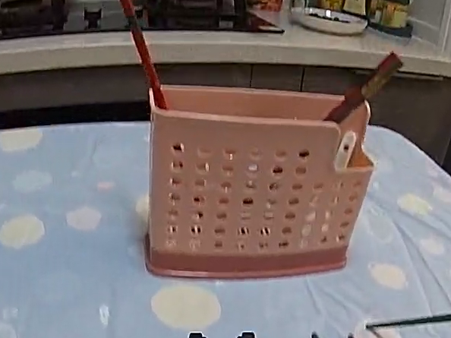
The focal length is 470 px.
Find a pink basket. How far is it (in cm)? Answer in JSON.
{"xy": [251, 188], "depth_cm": 35.8}
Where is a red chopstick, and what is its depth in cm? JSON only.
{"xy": [125, 0], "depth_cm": 31.4}
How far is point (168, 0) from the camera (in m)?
1.07
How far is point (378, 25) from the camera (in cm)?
125.9
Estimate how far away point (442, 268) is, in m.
0.44
